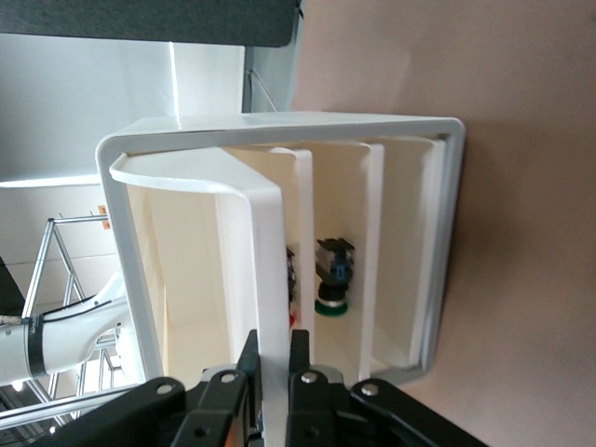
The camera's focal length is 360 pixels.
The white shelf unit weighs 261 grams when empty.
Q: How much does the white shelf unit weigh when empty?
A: 261 grams
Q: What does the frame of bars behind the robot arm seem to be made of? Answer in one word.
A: Metal
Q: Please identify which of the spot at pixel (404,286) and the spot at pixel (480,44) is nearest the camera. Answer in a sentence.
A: The spot at pixel (404,286) and the spot at pixel (480,44) differ in depth, and the closer of them is the spot at pixel (480,44).
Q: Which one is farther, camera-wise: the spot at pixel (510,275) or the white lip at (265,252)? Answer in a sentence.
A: Given the spot at pixel (510,275) and the white lip at (265,252), the farther one from the lens is the spot at pixel (510,275).
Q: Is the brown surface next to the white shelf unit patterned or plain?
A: It looks plain, with no printed pattern.
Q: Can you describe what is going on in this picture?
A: A black gripper is reaching up to a white unit with several shelves or compartments, and one of its fingers is on either side of a white panel's edge. A few small items sit inside the unit, including a dark one with a green ring at one end. A white robot arm and a metal frame can be seen in the background.
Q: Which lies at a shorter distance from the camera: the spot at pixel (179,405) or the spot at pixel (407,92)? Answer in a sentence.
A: Comparing the spot at pixel (179,405) and the spot at pixel (407,92), the smaller distance from the camera belongs to the spot at pixel (179,405).
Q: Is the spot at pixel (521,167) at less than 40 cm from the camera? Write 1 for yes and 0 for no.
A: 1
